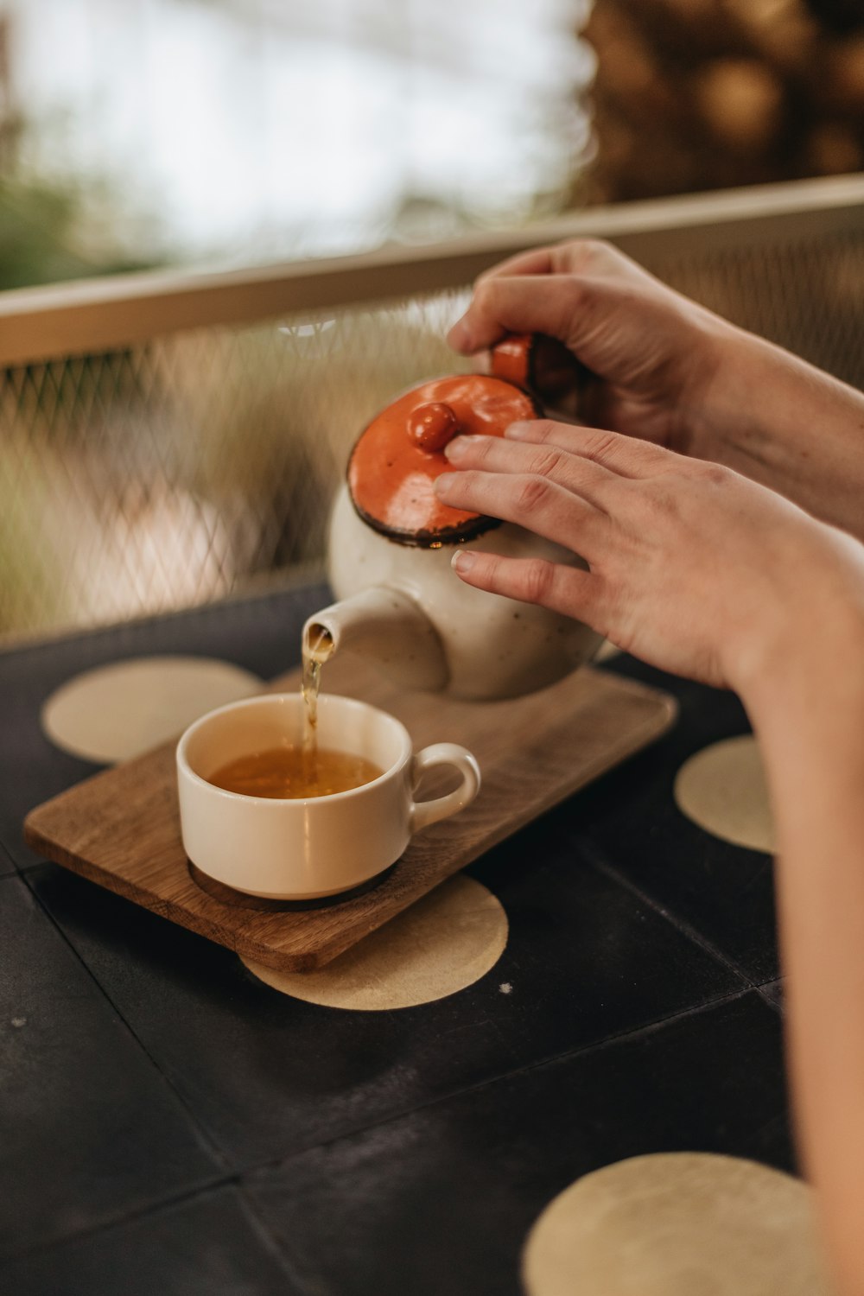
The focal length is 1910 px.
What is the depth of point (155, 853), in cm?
73.8
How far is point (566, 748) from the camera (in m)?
0.826
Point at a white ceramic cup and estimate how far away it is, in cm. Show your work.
Location: (308, 823)
Endpoints: (181, 810), (478, 784)
Span in the image = √((478 - 181)² + (810 - 784)²) = 298 px
Actual span ≈ 10.9 cm
Distance from the camera = focal length · actual span / span in the image = 1910 · 10.9 / 298 = 69.9 cm
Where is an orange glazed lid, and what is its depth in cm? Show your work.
Location: (422, 459)
Endpoints: (373, 526), (488, 376)
Span in the image = √((488 - 373)² + (526 - 376)²) = 189 px
Actual span ≈ 7.1 cm
Distance from the camera = focal length · actual span / span in the image = 1910 · 7.1 / 189 = 71.8 cm
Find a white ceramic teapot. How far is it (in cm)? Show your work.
Location: (422, 543)
Endpoints: (433, 380), (446, 691)
Span in the image = √((446 - 433)² + (691 - 380)²) = 311 px
Actual span ≈ 11.7 cm
Distance from the camera = focal length · actual span / span in the image = 1910 · 11.7 / 311 = 71.9 cm
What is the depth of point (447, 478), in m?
0.693
